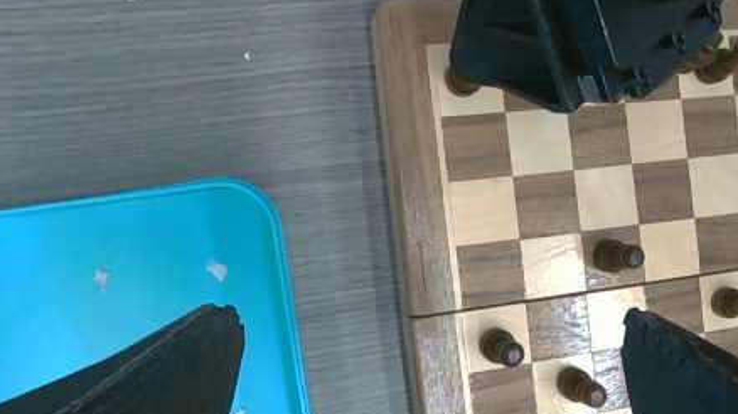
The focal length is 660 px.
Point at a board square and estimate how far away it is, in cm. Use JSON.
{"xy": [546, 196], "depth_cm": 31.0}
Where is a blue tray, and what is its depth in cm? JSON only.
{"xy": [56, 286], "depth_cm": 28.5}
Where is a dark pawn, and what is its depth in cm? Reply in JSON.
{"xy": [501, 347], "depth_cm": 28.5}
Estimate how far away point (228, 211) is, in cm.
30.2
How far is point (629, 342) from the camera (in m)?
0.146
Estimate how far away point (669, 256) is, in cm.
32.4
